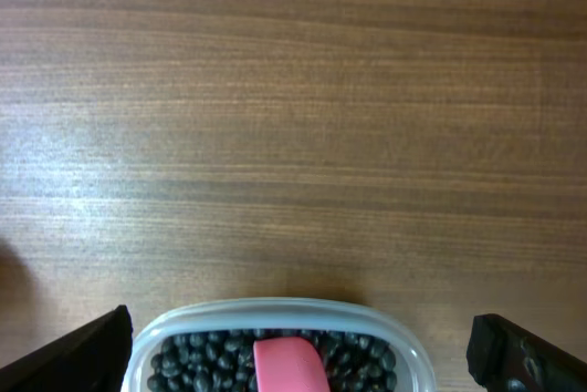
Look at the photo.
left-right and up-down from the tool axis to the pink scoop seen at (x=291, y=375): Left: 7 millimetres; down: 83 millimetres.
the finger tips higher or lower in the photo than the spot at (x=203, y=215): Lower.
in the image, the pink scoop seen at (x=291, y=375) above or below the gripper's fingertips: Below.
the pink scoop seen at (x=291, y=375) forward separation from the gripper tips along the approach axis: 54 millimetres.
